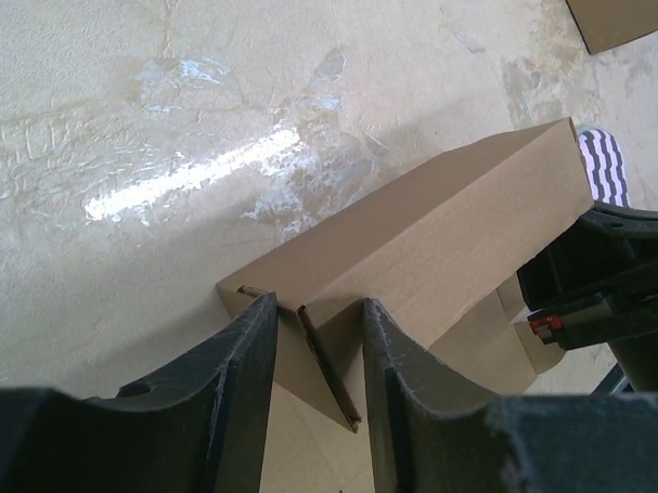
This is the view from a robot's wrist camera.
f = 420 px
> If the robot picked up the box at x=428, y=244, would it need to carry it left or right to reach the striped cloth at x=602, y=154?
Right.
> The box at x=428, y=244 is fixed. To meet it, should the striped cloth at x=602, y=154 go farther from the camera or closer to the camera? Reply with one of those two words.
Closer.
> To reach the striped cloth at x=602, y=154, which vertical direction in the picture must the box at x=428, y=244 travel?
Up.
